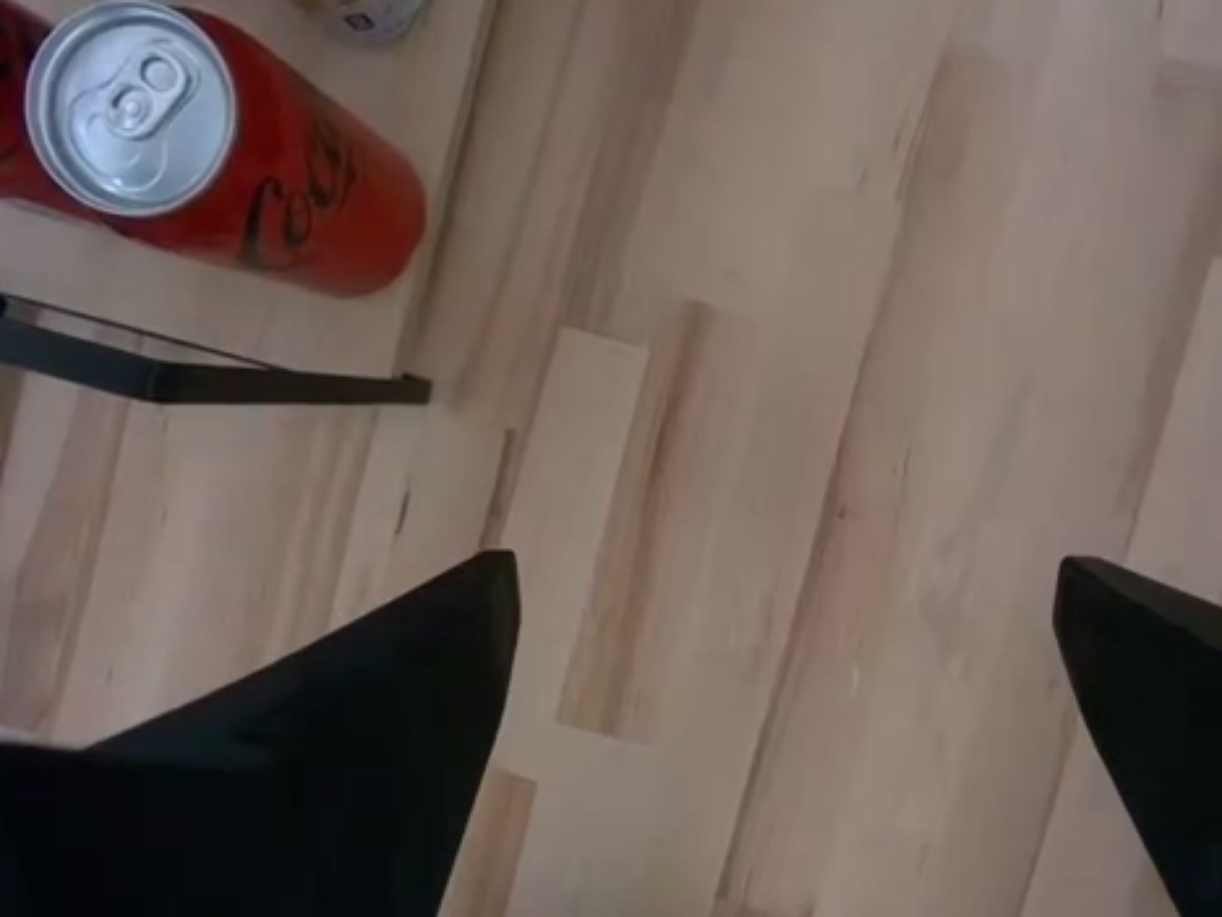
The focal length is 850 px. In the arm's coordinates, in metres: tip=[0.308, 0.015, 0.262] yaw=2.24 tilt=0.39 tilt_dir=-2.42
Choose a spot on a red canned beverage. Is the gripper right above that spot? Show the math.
Red canned beverage: at (189, 137)
Where the gripper would land: (770, 523)
Offset right in the image ≈ -0.149 m
Offset up in the image ≈ 0.104 m
Image right, in the arm's axes = (cos(yaw), sin(yaw)) = (cos(2.24), sin(2.24)) = (-0.620, 0.784)
Image up, in the arm's axes = (-sin(yaw), cos(yaw)) = (-0.784, -0.620)
Move = offset right × image right + offset up × image up = -0.149 × (-0.620, 0.784) + 0.104 × (-0.784, -0.620) = (0.011, -0.181) m
Goal = tip + move = (0.308, 0.015) + (0.011, -0.181) = (0.319, -0.166) m
Length of the move = √(0.011² + (-0.181)²) = 0.181 m
Lined up (within 0.02 m)? 0.181 ≥ 0.02, so no
